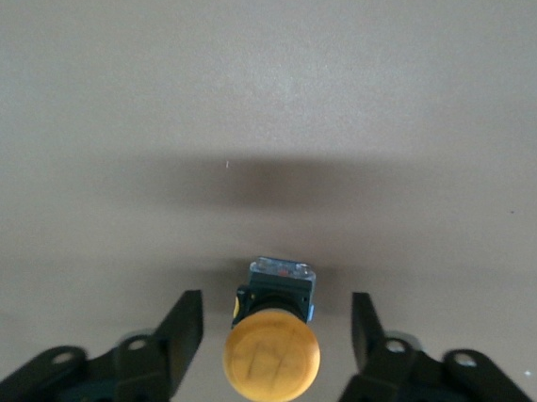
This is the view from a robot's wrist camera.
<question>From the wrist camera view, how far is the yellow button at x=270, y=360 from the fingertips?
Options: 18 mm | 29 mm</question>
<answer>29 mm</answer>
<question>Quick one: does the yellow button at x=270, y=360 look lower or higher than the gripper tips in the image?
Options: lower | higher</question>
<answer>lower</answer>
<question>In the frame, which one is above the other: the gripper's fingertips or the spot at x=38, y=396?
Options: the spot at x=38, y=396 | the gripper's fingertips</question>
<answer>the gripper's fingertips</answer>
